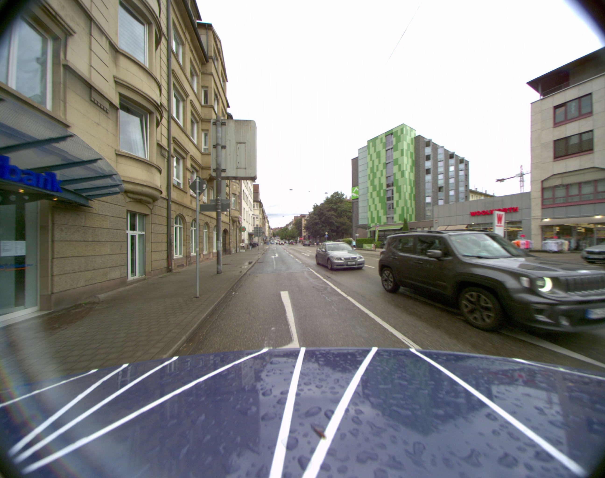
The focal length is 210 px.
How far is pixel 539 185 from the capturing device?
19570mm

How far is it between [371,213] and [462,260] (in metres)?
41.3

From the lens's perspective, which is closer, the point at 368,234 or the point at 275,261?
the point at 275,261

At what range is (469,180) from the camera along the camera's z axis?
5283 cm

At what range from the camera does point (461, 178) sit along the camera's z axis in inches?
1936

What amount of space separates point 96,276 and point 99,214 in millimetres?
1744

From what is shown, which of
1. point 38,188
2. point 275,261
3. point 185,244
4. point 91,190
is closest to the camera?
point 38,188

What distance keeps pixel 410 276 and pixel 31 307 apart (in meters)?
8.46

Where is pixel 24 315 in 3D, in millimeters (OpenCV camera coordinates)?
(-6076, 1609, 4628)

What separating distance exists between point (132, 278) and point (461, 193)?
60963mm

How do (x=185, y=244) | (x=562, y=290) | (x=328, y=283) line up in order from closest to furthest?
(x=562, y=290), (x=328, y=283), (x=185, y=244)

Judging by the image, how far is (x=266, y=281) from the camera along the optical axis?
8.88 meters

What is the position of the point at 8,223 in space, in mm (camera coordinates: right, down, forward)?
(-6406, -398, 4602)

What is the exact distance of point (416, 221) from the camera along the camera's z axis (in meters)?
40.3

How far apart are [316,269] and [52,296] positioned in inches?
385

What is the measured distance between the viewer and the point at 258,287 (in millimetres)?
7817

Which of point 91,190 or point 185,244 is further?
point 185,244

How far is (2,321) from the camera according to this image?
4.42 metres

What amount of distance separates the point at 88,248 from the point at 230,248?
713 inches

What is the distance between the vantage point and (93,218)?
5.82 m

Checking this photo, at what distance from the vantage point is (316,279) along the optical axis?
9.41 meters

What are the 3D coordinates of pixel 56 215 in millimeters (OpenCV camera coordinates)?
(-5639, -582, 4846)

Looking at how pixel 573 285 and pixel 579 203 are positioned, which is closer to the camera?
pixel 573 285
